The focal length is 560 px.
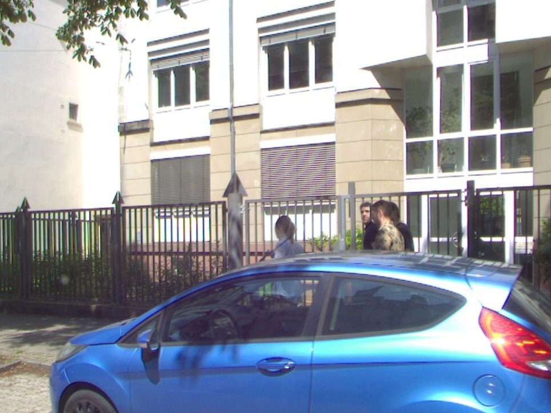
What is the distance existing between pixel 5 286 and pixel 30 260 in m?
1.65

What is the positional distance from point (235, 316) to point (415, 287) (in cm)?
189

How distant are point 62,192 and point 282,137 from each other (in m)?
13.8

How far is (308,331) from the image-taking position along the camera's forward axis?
15.7 ft

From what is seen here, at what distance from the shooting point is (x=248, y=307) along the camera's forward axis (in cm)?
488

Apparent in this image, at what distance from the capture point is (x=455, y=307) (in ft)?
10.0

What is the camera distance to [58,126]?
24.8 metres

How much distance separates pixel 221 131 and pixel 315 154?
289cm

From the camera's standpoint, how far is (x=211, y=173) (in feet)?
53.0

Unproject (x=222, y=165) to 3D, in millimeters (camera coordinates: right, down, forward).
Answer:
(-1540, -1102, 16027)

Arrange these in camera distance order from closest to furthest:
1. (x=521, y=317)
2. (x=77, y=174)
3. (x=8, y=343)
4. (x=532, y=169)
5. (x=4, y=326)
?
(x=521, y=317), (x=8, y=343), (x=4, y=326), (x=532, y=169), (x=77, y=174)

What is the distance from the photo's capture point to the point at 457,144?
15.2m

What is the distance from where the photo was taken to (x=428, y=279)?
10.4 ft

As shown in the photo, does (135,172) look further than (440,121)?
Yes

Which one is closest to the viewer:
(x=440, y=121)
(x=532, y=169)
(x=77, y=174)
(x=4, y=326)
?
(x=4, y=326)

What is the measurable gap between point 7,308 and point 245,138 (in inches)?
299

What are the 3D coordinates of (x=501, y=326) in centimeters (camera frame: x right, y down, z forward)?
(114, 59, 291)

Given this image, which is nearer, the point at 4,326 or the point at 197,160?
the point at 4,326

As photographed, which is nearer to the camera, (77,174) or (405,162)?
(405,162)

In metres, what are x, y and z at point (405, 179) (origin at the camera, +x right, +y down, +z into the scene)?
(3.22, -0.62, 14.39)

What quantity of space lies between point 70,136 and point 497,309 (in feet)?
82.3

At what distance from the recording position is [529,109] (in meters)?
16.0

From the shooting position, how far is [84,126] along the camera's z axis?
86.4 ft
